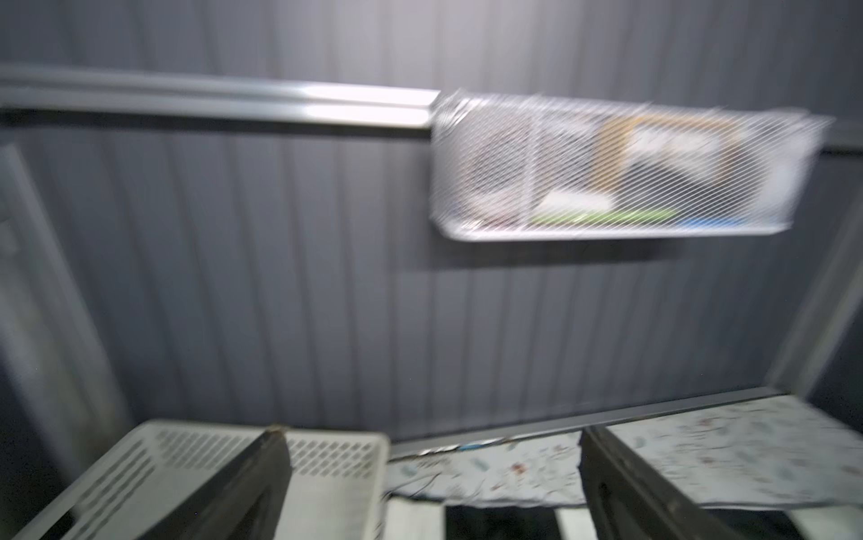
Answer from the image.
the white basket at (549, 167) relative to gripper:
11.4 cm to the right, 3.8 cm up and 23.5 cm forward
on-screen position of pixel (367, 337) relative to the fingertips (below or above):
above
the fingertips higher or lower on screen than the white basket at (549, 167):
lower
